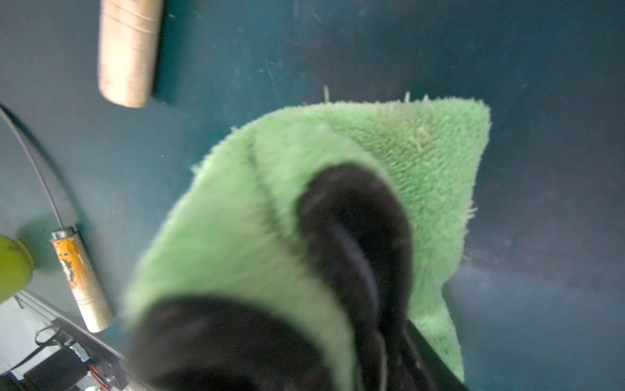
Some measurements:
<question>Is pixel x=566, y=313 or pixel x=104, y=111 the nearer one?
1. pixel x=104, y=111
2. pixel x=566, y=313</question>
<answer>2</answer>
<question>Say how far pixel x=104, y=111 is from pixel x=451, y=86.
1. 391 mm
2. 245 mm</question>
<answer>2</answer>
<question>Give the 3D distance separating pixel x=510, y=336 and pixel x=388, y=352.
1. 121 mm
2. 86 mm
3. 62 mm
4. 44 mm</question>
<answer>2</answer>
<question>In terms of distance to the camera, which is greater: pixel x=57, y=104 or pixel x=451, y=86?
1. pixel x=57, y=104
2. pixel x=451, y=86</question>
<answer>1</answer>
